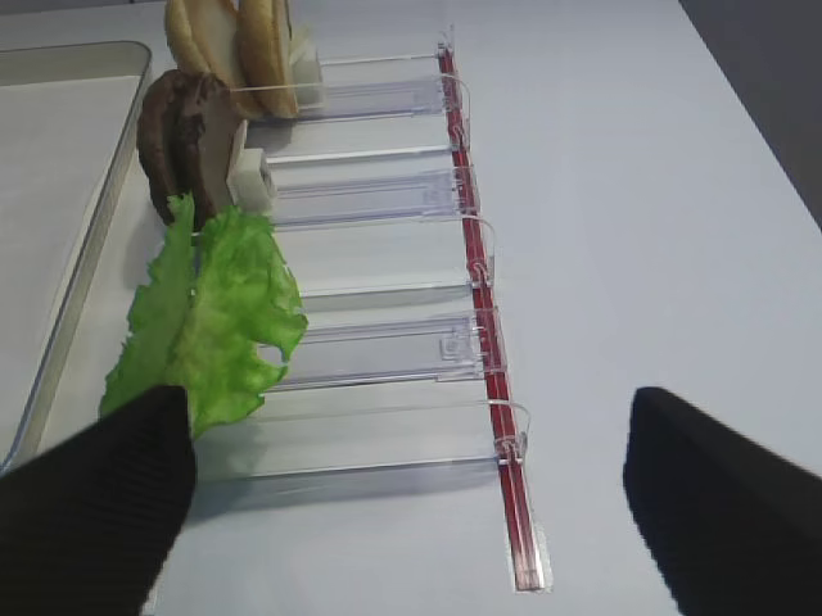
(1) gripper axis vs the lettuce at pixel (198, 326): inside 5 cm?
A: Yes
B: No
Solution: B: No
(2) Compute the distance along the gripper's forward axis from the finger tips to the lettuce at pixel (198, 326).
A: 14.4 cm
B: 9.4 cm
C: 22.0 cm
Solution: A: 14.4 cm
